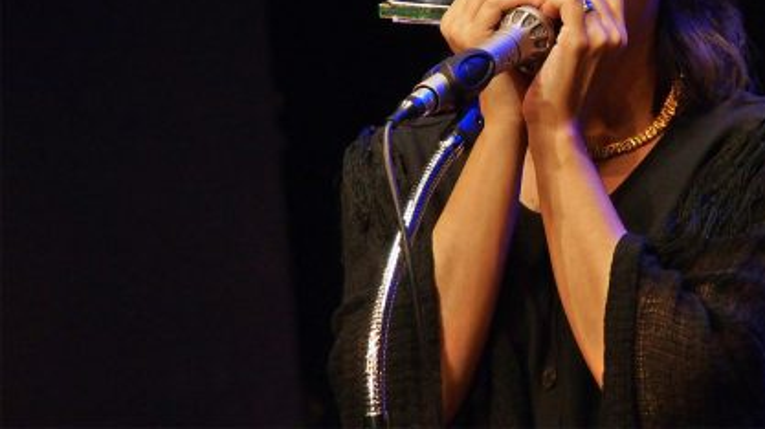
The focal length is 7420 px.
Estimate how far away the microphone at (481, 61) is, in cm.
532.2
